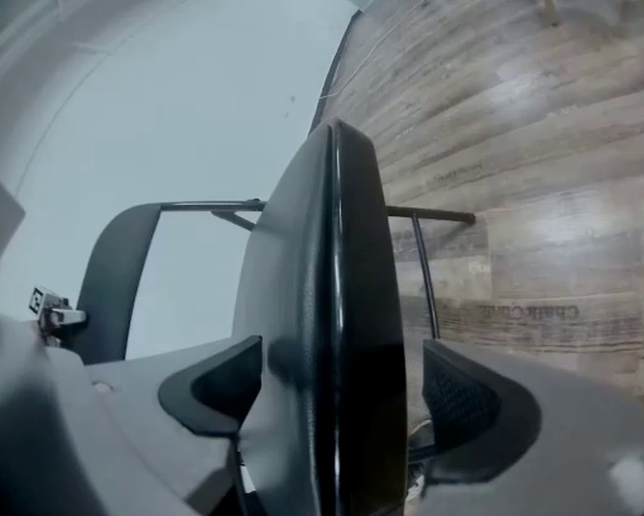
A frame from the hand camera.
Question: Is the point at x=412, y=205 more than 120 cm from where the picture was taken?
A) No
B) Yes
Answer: A

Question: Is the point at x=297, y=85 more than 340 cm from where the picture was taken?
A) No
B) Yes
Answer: A

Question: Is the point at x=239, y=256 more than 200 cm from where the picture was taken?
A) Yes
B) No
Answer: B

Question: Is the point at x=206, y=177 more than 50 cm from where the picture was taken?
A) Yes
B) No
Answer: A

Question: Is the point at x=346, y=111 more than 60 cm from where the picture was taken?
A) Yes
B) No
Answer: A

